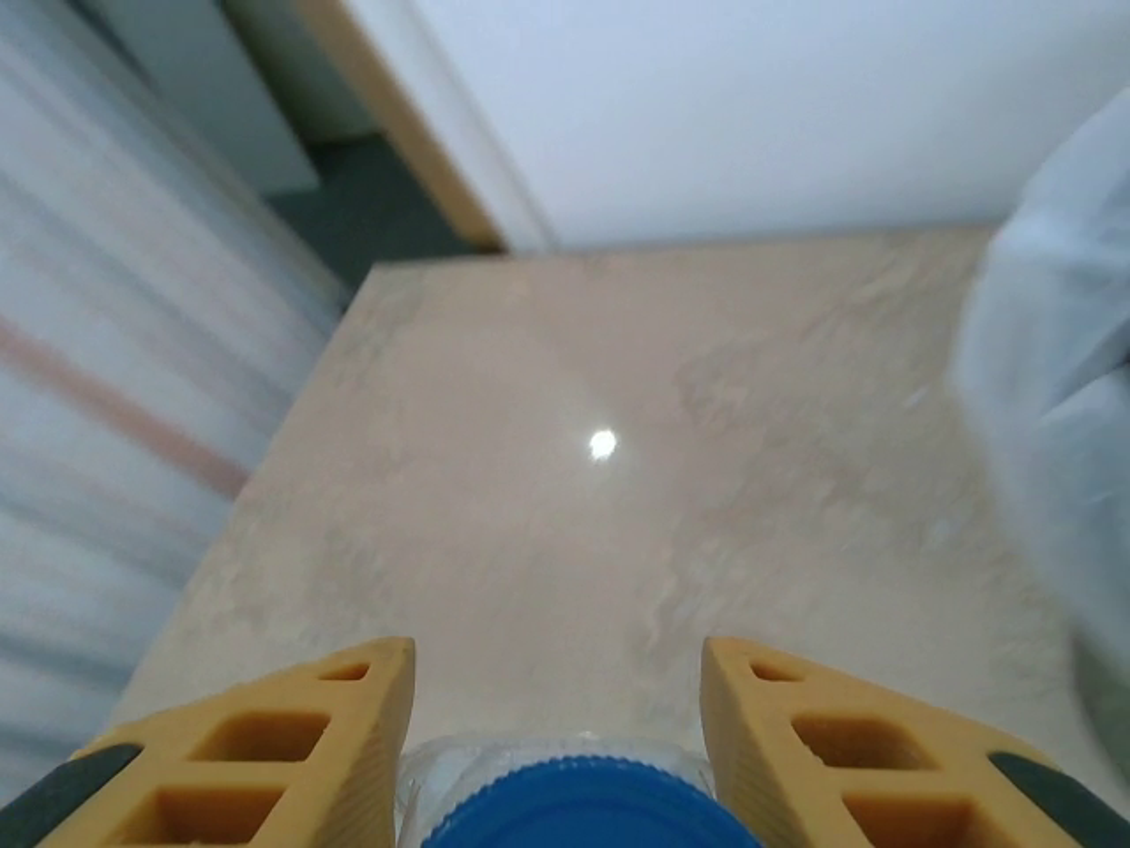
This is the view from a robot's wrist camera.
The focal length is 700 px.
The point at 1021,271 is 26.9cm above the counter.
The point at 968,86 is 10.4cm above the counter.
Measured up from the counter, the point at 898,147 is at 6.1cm.
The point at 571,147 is 10.0cm above the counter.
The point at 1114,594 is 25.6cm above the counter.
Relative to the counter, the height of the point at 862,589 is 0.0cm.
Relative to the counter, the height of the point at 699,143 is 8.7cm.
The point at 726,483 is 0.0cm above the counter.
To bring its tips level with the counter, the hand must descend 34.6cm.
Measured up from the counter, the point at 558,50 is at 19.1cm.
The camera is 43.3cm above the counter.
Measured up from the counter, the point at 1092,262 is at 26.7cm.
